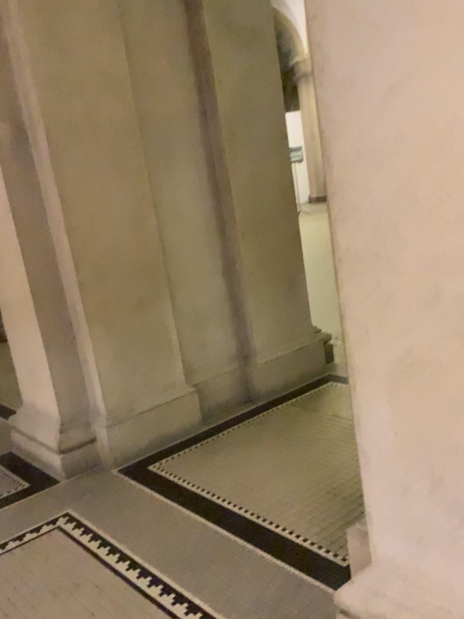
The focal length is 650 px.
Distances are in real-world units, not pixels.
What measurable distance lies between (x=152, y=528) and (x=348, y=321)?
154 centimetres

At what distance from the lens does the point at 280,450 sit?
3.33 m

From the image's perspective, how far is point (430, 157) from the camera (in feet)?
4.50

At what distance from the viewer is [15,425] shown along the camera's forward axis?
12.0ft

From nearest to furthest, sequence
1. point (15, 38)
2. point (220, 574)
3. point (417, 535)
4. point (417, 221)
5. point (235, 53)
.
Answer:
point (417, 221) < point (417, 535) < point (220, 574) < point (15, 38) < point (235, 53)

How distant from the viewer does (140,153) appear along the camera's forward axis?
3501 mm

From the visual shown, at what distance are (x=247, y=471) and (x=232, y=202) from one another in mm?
1631

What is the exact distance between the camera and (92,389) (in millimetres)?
3385

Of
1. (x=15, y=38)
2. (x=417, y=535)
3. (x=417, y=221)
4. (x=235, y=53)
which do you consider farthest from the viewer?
(x=235, y=53)

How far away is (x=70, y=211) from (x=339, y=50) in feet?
6.77

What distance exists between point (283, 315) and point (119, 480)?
5.11 feet

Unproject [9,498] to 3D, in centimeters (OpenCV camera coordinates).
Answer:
(-113, 96, 325)

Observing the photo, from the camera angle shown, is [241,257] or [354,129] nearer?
[354,129]

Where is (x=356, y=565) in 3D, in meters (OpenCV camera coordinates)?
(0.40, 0.82, 2.06)

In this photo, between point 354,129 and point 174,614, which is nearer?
point 354,129

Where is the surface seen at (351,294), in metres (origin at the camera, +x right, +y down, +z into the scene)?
(0.30, -0.04, 1.64)

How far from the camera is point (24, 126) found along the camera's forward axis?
3166mm

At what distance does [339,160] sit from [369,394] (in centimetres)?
60

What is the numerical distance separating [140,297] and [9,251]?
0.72 metres

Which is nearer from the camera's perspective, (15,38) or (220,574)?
(220,574)

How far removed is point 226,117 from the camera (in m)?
3.85

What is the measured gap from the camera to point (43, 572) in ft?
8.35

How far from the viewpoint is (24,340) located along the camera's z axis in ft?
11.8
